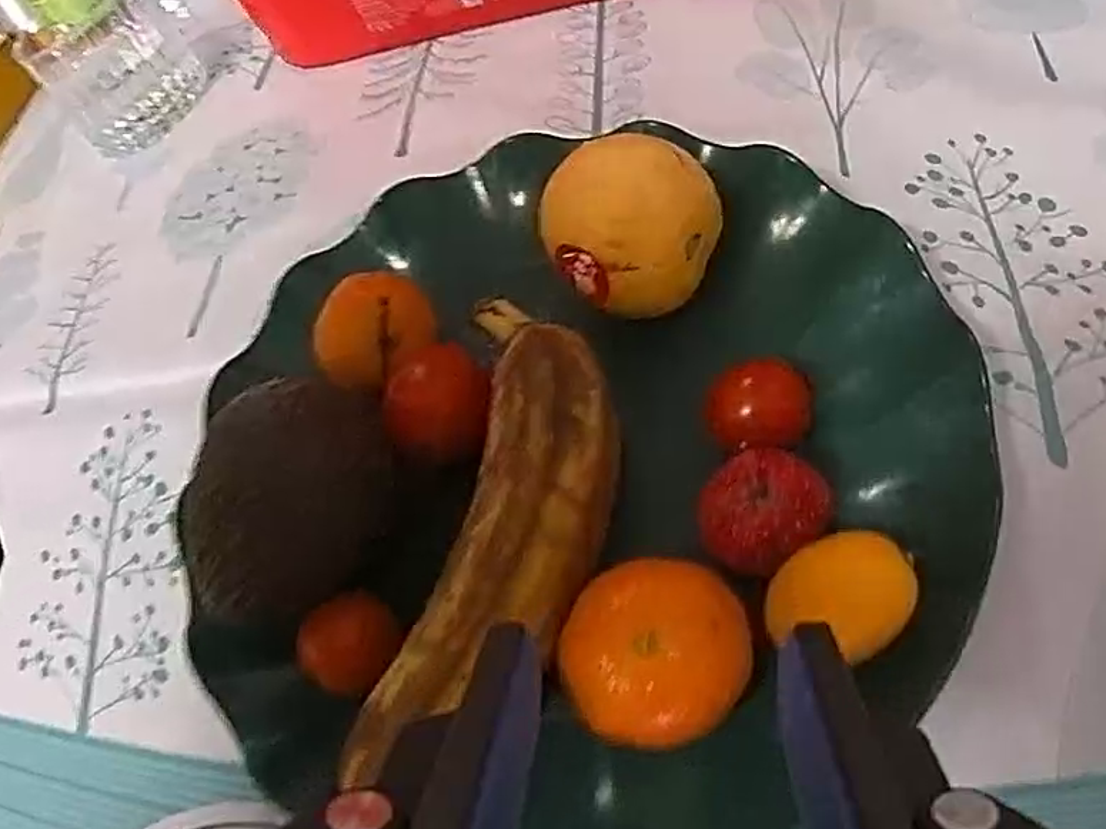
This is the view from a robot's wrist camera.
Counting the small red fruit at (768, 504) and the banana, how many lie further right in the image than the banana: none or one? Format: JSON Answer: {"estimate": "one"}
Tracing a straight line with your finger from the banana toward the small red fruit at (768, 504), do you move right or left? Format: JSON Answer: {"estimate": "right"}
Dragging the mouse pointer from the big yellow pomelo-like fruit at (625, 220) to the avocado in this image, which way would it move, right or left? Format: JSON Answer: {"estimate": "left"}
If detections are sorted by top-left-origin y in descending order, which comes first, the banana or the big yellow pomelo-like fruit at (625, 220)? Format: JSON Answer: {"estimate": "the banana"}
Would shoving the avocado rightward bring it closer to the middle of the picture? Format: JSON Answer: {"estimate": "yes"}
